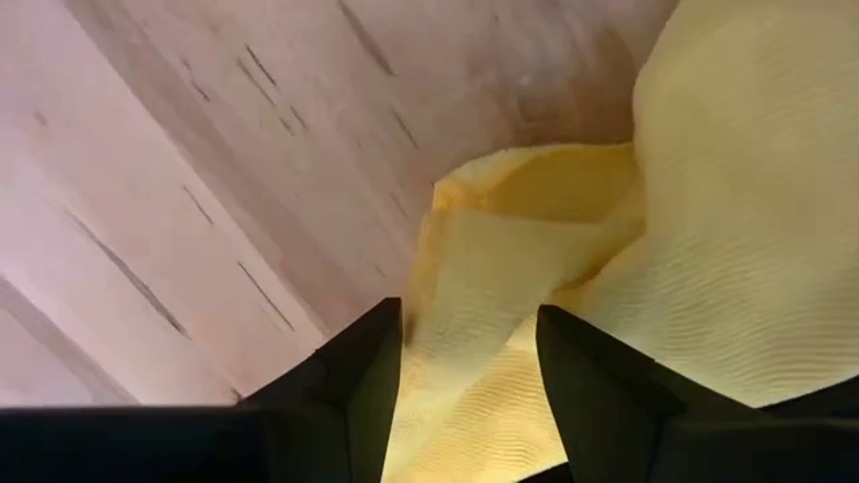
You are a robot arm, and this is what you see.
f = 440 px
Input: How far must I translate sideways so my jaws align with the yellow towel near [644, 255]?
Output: 4.2 centimeters to the right
